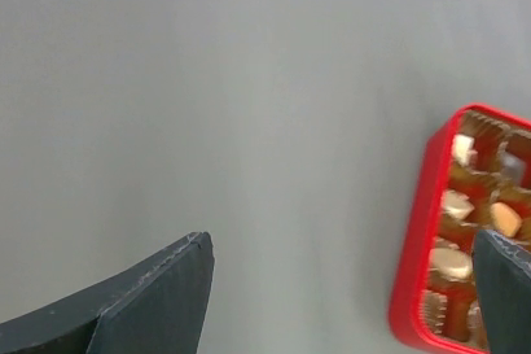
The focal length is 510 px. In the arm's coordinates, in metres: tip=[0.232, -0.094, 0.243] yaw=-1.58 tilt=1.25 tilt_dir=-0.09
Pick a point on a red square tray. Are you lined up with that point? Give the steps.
Red square tray: at (407, 326)
Where the gripper would land if lowered straight down: (271, 320)
Offset right in the picture ≈ 0.090 m
Offset up in the picture ≈ -0.005 m
Picture right, in the arm's axes = (cos(yaw), sin(yaw)) = (cos(-1.58), sin(-1.58)) = (-0.009, -1.000)
Picture up, in the arm's axes = (-sin(yaw), cos(yaw)) = (1.000, -0.009)
Move = offset right × picture right + offset up × picture up = 0.090 × (-0.009, -1.000) + (-0.005) × (1.000, -0.009) = (-0.006, -0.090) m
New position = tip + move = (0.232, -0.094) + (-0.006, -0.090) = (0.226, -0.184) m
Distance to move = √((-0.006)² + (-0.090)²) = 0.090 m
Lined up (within 0.02 m)? 0.090 ≥ 0.02, so no
